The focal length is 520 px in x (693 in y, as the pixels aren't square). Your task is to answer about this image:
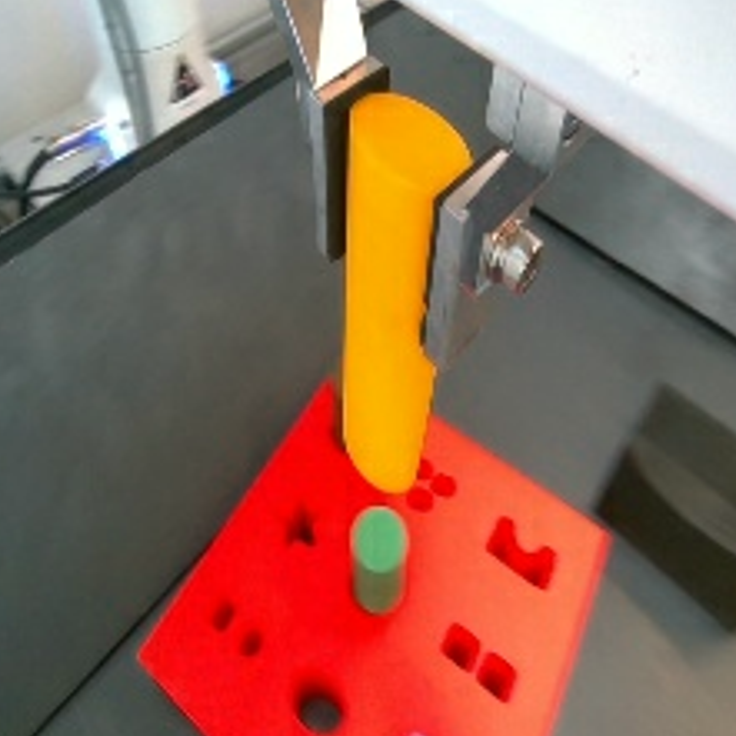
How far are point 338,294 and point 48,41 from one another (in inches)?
21.76

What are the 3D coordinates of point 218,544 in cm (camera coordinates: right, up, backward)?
(-10.5, -9.3, -36.2)

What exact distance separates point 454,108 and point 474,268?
1.621 feet

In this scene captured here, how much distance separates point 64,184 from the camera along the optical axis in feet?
2.002

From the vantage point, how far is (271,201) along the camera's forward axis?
44.5 centimetres

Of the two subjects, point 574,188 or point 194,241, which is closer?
point 194,241

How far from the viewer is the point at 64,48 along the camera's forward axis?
0.730 m

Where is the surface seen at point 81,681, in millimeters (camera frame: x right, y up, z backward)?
(-201, -165, -356)

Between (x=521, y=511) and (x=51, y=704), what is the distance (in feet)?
1.119

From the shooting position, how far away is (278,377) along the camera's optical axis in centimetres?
44.4

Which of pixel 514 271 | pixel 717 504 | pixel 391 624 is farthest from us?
pixel 717 504

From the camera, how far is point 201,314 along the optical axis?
1.341ft

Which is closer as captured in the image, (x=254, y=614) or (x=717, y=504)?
(x=254, y=614)

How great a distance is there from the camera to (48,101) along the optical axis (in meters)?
0.739

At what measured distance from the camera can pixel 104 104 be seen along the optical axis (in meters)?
0.576

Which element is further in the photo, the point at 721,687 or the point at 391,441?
the point at 721,687

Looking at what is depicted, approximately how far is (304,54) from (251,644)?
11.89 inches

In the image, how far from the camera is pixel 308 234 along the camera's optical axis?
1.519 ft

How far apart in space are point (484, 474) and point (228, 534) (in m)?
0.190

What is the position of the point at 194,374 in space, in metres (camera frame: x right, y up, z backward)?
(-0.135, -0.004, -0.405)

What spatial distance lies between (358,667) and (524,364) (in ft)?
0.936

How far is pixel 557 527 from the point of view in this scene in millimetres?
369

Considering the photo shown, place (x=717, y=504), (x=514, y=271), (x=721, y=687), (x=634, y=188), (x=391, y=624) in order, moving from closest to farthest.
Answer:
(x=514, y=271) → (x=391, y=624) → (x=721, y=687) → (x=717, y=504) → (x=634, y=188)
